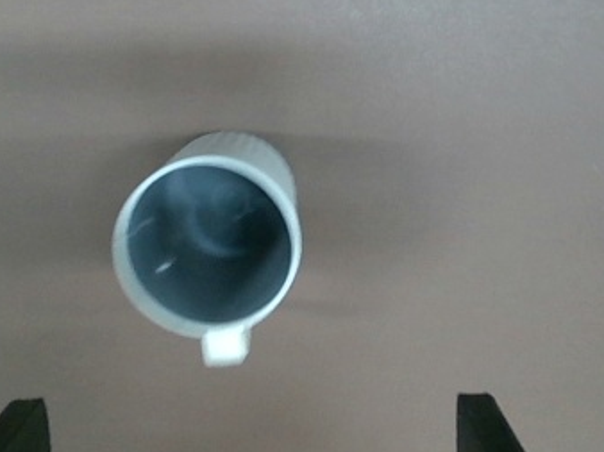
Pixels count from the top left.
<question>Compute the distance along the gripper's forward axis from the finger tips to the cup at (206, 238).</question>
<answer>9.3 in</answer>
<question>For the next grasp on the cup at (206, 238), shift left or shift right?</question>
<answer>left</answer>
